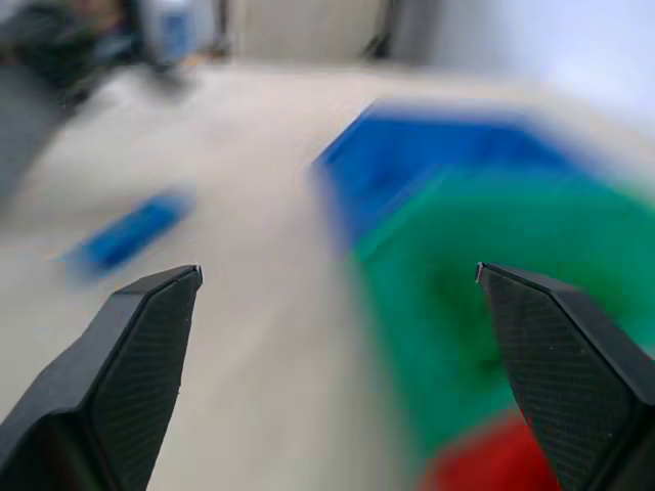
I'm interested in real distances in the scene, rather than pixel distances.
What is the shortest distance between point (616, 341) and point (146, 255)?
10.64 inches

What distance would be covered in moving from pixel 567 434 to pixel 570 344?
1.5 cm

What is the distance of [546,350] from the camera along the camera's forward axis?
2.90 inches

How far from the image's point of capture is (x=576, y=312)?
0.225 ft

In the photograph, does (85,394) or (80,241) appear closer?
(85,394)

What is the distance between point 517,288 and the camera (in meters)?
0.085

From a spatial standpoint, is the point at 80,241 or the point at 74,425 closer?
the point at 74,425

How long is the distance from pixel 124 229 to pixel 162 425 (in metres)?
0.223

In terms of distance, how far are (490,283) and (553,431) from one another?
3.5cm

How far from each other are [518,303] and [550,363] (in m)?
0.015

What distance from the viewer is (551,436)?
0.071m

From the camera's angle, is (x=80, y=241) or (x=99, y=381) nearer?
(x=99, y=381)

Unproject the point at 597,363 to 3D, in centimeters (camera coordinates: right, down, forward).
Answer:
(4.2, 1.8, 6.1)

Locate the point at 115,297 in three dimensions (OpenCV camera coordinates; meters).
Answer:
(-0.038, 0.010, 0.073)

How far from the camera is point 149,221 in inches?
10.88

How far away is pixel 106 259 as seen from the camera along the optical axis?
0.827 feet

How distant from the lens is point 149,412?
0.228ft

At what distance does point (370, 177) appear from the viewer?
332mm

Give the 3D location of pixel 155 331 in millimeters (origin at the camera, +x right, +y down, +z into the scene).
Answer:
(-30, 16, 73)

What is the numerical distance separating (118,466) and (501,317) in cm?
8.0

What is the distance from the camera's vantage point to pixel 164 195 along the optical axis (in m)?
0.329
